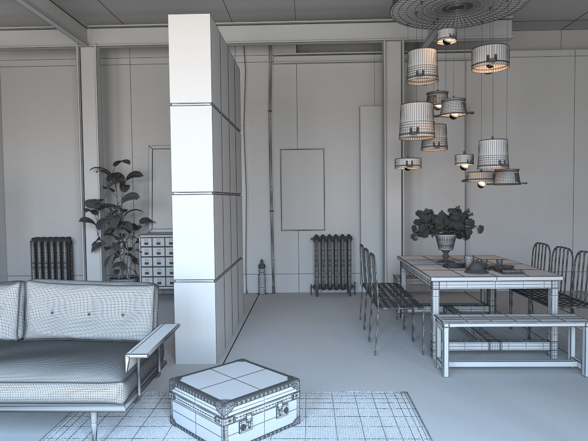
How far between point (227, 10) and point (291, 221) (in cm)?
335

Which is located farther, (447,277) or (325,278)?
(325,278)

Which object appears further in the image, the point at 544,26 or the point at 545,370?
the point at 544,26

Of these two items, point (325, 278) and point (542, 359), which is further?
point (325, 278)

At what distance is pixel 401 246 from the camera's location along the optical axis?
7.69 metres

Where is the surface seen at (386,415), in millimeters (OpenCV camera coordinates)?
(657, 1381, 3607)

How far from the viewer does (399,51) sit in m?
7.57

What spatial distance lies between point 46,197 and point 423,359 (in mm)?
6649

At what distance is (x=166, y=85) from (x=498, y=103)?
5.37m

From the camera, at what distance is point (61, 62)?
8337 millimetres

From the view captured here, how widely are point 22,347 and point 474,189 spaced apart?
685 cm

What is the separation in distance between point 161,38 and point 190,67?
3.41 meters

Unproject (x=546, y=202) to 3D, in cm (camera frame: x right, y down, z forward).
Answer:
(407, -28, 821)

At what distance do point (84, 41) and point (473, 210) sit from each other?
6.52 metres

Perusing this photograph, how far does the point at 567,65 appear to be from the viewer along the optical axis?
8117mm

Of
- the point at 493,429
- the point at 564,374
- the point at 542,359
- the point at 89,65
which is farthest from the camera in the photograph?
the point at 89,65

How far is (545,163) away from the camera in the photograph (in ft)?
26.9

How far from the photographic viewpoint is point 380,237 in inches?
321

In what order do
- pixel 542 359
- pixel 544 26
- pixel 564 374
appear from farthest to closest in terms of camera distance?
pixel 544 26 > pixel 542 359 > pixel 564 374

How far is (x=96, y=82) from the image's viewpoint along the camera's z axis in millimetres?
7623

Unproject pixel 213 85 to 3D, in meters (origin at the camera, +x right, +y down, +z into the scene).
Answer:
(-0.76, -1.26, 4.77)

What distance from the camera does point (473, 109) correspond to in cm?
818

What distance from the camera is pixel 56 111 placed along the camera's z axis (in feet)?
27.5
